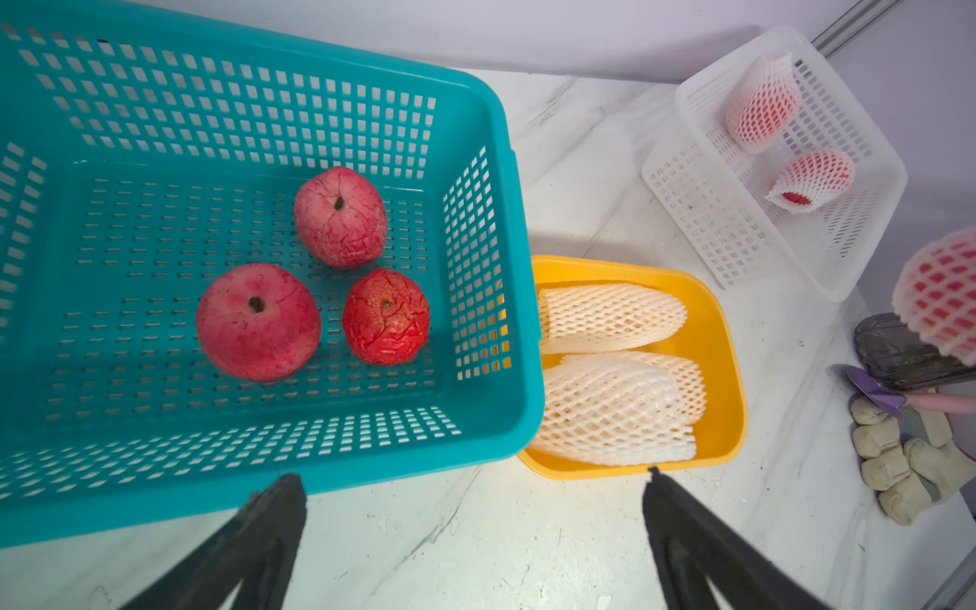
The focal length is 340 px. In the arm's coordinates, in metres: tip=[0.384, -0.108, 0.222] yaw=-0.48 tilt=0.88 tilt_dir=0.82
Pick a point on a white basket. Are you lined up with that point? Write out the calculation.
White basket: at (713, 238)
Spot straight below the gripper: (425, 469)
Error right in the picture ≈ 0.334 m
Error up in the picture ≈ 0.218 m
Picture right, in the arm's axes = (cos(yaw), sin(yaw)) = (cos(-0.48), sin(-0.48)) = (0.887, -0.462)
Picture up, in the arm's axes = (-sin(yaw), cos(yaw)) = (0.462, 0.887)
Move = error right * picture right + error up * picture up = 0.334 * (0.887, -0.462) + 0.218 * (0.462, 0.887) = (0.397, 0.039) m
Target = tip + move = (0.384, -0.108) + (0.397, 0.039) = (0.781, -0.069) m
Distance to move = sqrt(0.397^2 + 0.039^2) = 0.399 m
Lined up (within 0.02 m)? 0.399 >= 0.02, so no
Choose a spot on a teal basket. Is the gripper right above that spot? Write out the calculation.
Teal basket: at (507, 210)
Spot straight below the gripper: (425, 469)
Error right in the picture ≈ 0.049 m
Error up in the picture ≈ 0.156 m
Picture right, in the arm's axes = (cos(yaw), sin(yaw)) = (cos(-0.48), sin(-0.48)) = (0.887, -0.462)
Picture up, in the arm's axes = (-sin(yaw), cos(yaw)) = (0.462, 0.887)
Move = error right * picture right + error up * picture up = 0.049 * (0.887, -0.462) + 0.156 * (0.462, 0.887) = (0.116, 0.116) m
Target = tip + move = (0.384, -0.108) + (0.116, 0.116) = (0.500, 0.008) m
Distance to move = sqrt(0.116^2 + 0.116^2) = 0.164 m
Lined up (within 0.02 m)? 0.164 >= 0.02, so no
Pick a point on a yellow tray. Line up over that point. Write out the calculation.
Yellow tray: at (733, 369)
Spot straight below the gripper: (425, 469)
Error right in the picture ≈ 0.295 m
Error up in the picture ≈ 0.071 m
Picture right, in the arm's axes = (cos(yaw), sin(yaw)) = (cos(-0.48), sin(-0.48)) = (0.887, -0.462)
Picture up, in the arm's axes = (-sin(yaw), cos(yaw)) = (0.462, 0.887)
Move = error right * picture right + error up * picture up = 0.295 * (0.887, -0.462) + 0.071 * (0.462, 0.887) = (0.294, -0.073) m
Target = tip + move = (0.384, -0.108) + (0.294, -0.073) = (0.678, -0.181) m
Distance to move = sqrt(0.294^2 + (-0.073)^2) = 0.303 m
Lined up already (within 0.02 m)? 0.303 >= 0.02, so no
